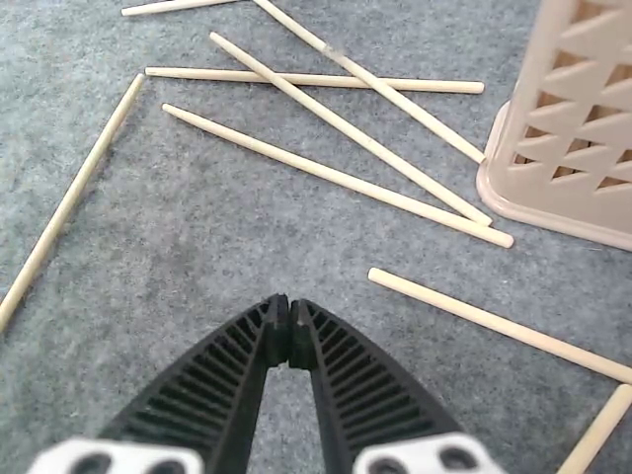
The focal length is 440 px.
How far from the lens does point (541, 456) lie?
151mm

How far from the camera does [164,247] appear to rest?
0.209m

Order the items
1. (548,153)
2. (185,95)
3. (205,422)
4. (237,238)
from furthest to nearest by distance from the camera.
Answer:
(185,95)
(237,238)
(548,153)
(205,422)

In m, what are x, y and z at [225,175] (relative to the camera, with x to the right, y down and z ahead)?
(-0.051, -0.032, 0.226)

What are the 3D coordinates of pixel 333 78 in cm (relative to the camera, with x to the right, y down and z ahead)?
(0.4, -8.8, 24.6)

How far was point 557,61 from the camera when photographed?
0.427 feet

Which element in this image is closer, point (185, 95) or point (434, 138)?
point (434, 138)

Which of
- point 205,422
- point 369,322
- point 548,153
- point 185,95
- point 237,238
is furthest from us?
point 185,95

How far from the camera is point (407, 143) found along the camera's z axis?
0.222 meters

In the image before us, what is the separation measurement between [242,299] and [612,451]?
0.146 metres

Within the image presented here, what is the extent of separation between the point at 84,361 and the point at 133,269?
0.143 ft

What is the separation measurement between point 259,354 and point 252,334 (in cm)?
1.0

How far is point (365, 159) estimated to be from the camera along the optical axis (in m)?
0.220

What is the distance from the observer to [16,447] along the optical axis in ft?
0.565

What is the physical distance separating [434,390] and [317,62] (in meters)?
0.188

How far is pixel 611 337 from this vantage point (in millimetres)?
167

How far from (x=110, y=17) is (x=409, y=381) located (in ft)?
1.056

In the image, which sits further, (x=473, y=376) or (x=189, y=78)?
(x=189, y=78)

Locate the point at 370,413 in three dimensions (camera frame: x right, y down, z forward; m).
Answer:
(0.008, 0.033, 0.085)

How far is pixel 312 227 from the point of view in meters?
0.205

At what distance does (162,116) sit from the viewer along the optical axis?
0.825 ft

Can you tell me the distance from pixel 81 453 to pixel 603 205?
7.15 inches

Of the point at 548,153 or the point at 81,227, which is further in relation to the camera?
the point at 81,227
